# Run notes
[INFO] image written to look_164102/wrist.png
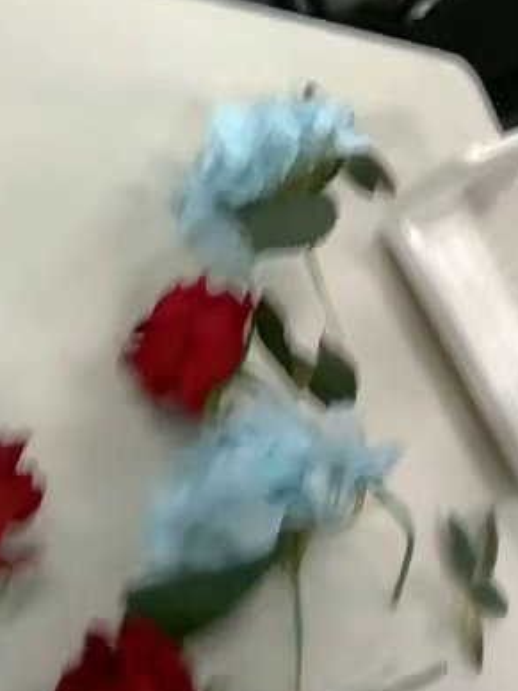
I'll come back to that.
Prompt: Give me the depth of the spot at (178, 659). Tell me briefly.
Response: The depth is 33.1cm.

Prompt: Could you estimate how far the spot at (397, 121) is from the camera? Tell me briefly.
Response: Roughly 81.5cm from the viewpoint.

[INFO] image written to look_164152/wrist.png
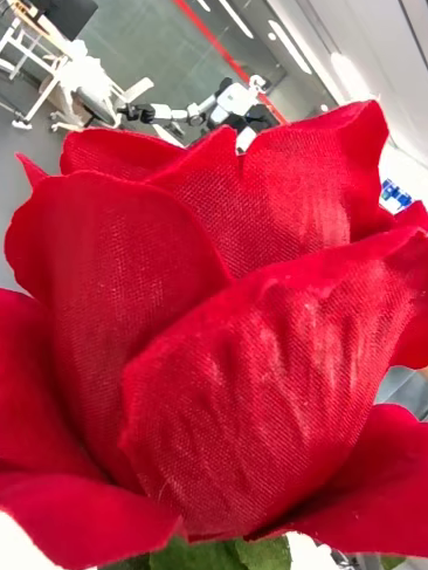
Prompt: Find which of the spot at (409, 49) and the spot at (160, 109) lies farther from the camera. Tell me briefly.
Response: The spot at (409, 49) is further.

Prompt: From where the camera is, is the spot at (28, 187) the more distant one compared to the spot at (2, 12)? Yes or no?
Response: no

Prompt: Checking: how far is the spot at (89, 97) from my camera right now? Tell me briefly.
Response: 453.0cm, roughly.

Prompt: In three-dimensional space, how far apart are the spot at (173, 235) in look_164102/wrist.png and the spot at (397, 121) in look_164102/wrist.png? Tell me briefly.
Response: Just about 42.5cm.

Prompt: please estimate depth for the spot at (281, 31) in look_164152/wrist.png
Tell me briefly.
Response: It's 508.7cm away.

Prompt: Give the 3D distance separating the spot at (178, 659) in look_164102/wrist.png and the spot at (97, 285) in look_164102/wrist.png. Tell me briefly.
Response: Close to 22.9cm.

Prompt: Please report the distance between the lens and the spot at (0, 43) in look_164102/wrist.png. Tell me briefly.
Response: Estimated at 46.3cm.

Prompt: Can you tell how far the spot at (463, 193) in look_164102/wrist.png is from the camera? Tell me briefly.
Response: 81.6cm or so.

